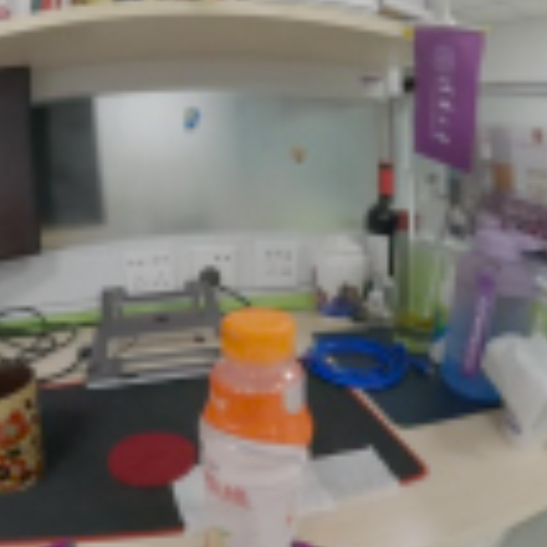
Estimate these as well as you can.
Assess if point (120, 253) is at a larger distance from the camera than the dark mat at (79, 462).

yes

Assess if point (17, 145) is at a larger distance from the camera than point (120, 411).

yes

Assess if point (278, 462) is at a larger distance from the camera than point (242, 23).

no

